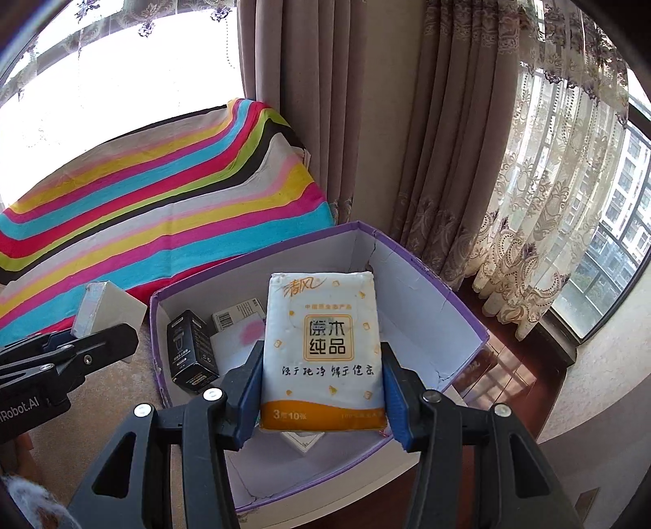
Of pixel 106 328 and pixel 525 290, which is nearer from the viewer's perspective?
pixel 106 328

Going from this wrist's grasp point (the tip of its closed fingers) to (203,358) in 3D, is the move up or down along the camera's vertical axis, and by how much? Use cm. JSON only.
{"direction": "down", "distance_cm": 4.2}

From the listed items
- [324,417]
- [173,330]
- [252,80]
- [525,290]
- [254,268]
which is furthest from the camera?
[525,290]

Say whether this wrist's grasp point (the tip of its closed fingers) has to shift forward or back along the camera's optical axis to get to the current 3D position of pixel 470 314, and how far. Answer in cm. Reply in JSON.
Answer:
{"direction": "forward", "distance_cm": 11.3}

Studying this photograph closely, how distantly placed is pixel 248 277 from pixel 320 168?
397 mm

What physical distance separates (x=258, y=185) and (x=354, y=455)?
0.461 meters

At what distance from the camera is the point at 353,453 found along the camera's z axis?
23.6 cm

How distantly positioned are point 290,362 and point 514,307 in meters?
1.025

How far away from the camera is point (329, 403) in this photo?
88 millimetres

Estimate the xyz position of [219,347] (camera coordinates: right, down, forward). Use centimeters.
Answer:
(-11.7, 7.6, 27.0)

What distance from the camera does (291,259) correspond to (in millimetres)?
337

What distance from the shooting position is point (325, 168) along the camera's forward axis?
2.009 ft

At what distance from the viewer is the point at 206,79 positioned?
50.0 centimetres

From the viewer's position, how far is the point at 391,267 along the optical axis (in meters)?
0.341

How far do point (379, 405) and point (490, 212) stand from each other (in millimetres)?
976

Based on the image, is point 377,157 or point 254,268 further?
point 377,157

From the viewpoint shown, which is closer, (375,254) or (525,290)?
(375,254)

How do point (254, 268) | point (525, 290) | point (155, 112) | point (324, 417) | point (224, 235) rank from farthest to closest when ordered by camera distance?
point (525, 290) → point (155, 112) → point (224, 235) → point (254, 268) → point (324, 417)

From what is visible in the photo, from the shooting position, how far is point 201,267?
284 mm

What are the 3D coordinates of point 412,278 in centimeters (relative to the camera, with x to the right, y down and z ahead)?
(12.0, -0.5, 31.4)

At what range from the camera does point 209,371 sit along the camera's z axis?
0.747 feet

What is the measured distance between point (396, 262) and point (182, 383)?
300mm

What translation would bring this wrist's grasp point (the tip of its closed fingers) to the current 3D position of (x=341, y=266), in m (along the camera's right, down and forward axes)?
(0.033, -0.061, 0.275)

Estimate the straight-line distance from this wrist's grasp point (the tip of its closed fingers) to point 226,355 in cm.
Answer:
17.5

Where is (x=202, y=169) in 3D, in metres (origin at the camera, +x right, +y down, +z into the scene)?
(-0.281, -0.266, 0.507)

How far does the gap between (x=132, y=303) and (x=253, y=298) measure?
22.3 cm

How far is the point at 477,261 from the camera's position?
3.027 feet
